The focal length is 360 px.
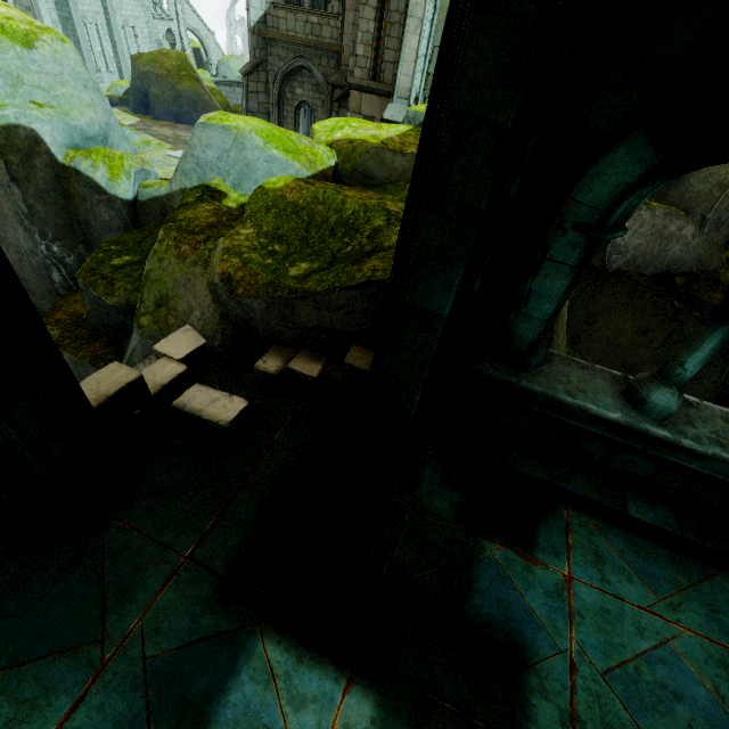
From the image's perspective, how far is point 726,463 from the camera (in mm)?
2637

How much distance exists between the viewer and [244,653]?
2219mm

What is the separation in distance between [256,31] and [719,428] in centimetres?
1799

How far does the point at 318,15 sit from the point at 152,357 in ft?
49.0

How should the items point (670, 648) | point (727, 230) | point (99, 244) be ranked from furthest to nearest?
point (727, 230) → point (99, 244) → point (670, 648)

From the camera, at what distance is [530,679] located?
231cm

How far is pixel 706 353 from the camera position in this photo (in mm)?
2502

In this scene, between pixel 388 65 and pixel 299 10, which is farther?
pixel 299 10

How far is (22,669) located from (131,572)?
2.03 ft

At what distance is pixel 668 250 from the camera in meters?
7.44

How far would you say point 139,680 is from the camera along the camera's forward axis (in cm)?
207

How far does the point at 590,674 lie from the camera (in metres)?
2.37

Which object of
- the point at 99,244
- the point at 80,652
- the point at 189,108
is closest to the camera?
the point at 80,652

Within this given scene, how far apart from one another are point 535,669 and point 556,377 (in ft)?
6.72

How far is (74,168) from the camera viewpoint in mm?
5566

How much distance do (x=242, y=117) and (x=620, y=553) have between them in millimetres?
7057

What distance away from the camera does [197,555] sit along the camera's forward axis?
8.46 ft

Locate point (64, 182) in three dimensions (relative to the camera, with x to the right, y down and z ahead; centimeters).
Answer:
(-466, -282, 566)

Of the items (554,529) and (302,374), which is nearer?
(554,529)

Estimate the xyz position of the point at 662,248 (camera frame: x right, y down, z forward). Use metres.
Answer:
(6.06, -2.35, 7.41)

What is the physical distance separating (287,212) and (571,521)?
447cm

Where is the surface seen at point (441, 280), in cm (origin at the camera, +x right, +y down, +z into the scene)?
(47, -51, 224)

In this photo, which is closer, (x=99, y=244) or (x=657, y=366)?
(x=99, y=244)
